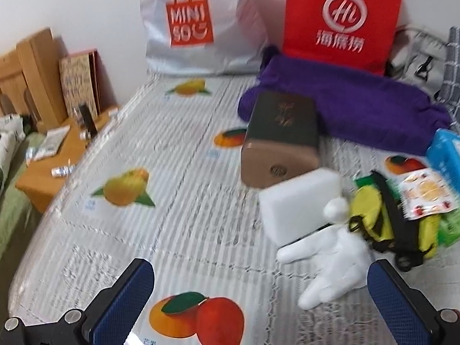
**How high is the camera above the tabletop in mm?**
225 mm

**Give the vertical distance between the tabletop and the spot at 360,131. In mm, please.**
23 mm

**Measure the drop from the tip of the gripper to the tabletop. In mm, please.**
103 mm

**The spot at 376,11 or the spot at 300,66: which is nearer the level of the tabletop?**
the spot at 300,66

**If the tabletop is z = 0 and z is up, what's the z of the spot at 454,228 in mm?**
32 mm

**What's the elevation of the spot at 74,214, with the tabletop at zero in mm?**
0 mm

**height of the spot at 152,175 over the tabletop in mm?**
0 mm

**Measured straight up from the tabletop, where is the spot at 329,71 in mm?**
26 mm

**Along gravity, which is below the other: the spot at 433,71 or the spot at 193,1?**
the spot at 433,71

